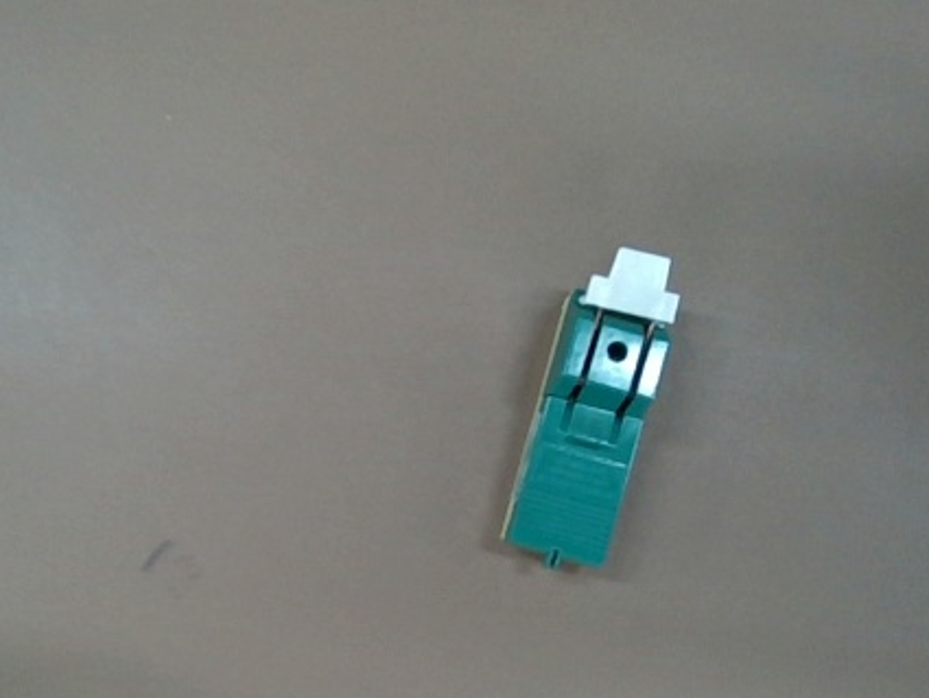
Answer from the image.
Measured from the camera, the load switch at (591, 434) is 37 cm away.
The physical length of the load switch at (591, 434) comes to roughly 14 cm.
Side to side, the width of the load switch at (591, 434) is about 5 cm.
